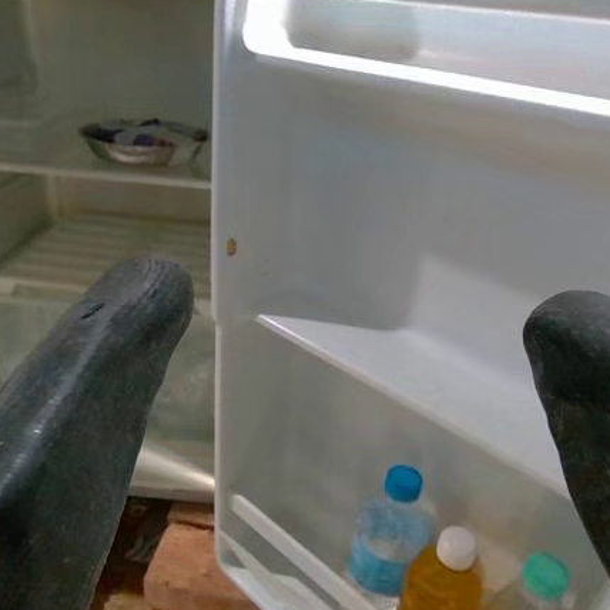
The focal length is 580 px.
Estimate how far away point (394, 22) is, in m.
0.361
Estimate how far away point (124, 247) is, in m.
0.842
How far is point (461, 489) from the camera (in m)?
0.447
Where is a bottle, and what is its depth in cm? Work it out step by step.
Location: (443, 586)
Opposite edges: (406, 576), (480, 597)
Span in pixels = √((480 − 406)² + (597 − 576)²) = 77 px
Physical span ≈ 5.8 cm
Distance = focal length × physical span / span in pixels = 580 × 5.8 / 77 = 43.7 cm
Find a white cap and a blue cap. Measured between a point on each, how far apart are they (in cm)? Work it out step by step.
White cap: pixel (456, 546), depth ≈ 43.6 cm
Blue cap: pixel (402, 479), depth ≈ 46.1 cm
Gap in the image plane ≈ 5.7 cm
Depth gap = 46.1 − 43.6 = 2.5 cm
Distance = √(gap in the image plane² + depth gap²) = √(5.7² + 2.5²) = 6.2 cm
